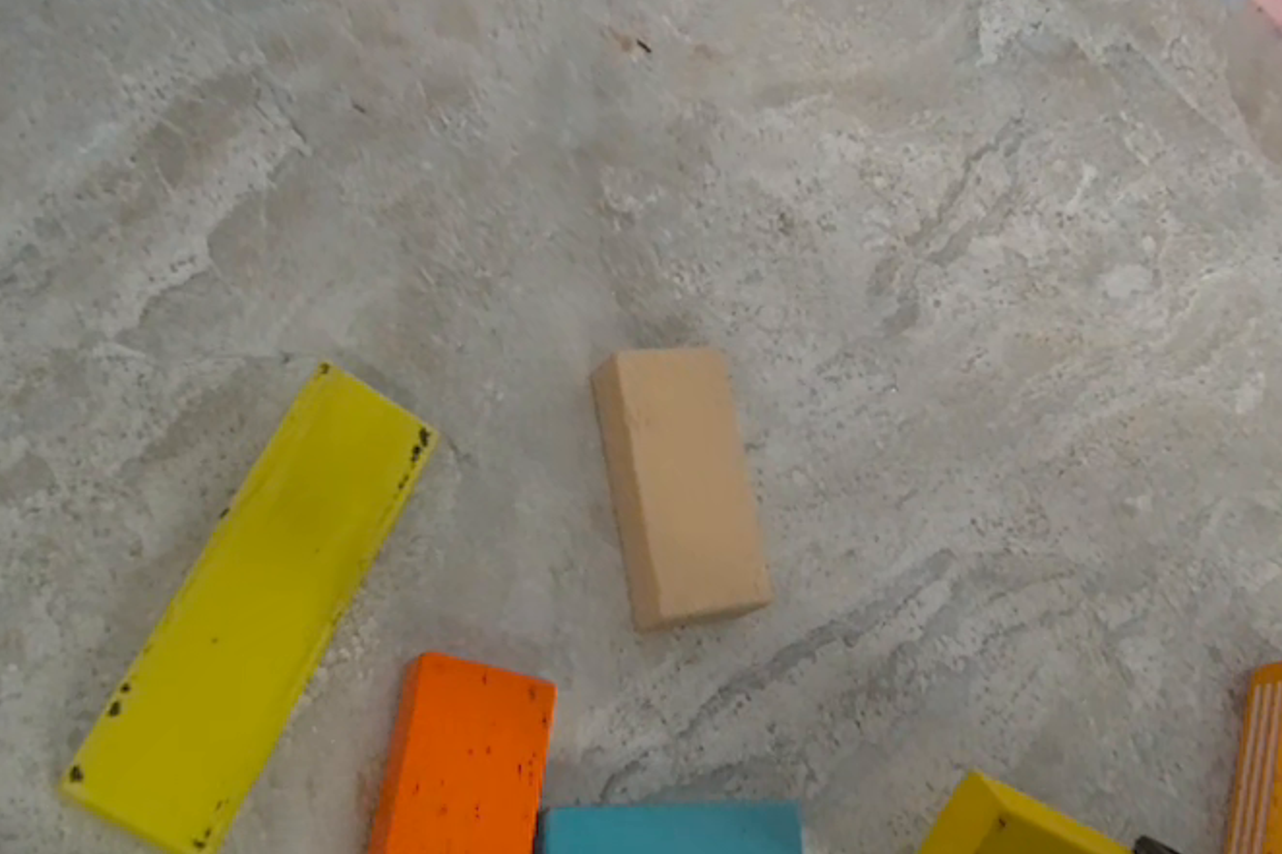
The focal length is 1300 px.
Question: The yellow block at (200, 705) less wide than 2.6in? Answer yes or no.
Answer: Yes

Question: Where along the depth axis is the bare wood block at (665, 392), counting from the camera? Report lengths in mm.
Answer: Roughly 301mm

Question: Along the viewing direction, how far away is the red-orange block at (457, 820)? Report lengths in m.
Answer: Roughly 0.25m

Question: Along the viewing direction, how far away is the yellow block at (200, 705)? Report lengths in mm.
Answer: Roughly 235mm

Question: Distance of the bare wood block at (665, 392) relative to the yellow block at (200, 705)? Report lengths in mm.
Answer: Roughly 116mm

